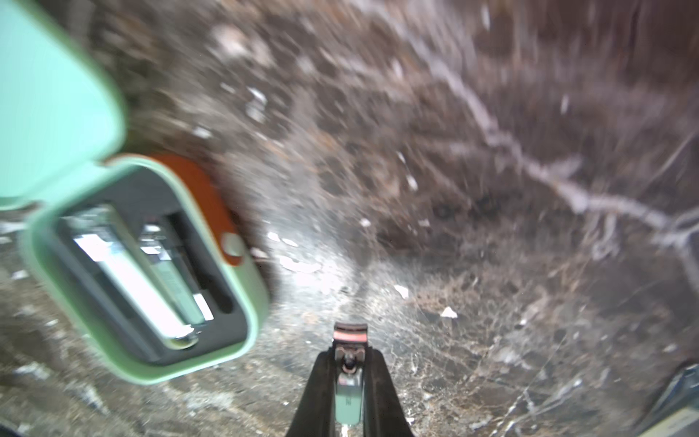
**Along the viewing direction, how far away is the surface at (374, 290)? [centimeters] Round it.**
Roughly 14 centimetres.

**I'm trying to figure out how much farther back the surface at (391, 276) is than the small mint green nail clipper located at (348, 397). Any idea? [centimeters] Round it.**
Roughly 4 centimetres.

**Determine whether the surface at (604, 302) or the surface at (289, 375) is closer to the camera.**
The surface at (604, 302).

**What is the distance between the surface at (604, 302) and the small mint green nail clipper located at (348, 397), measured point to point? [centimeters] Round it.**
Roughly 14 centimetres.

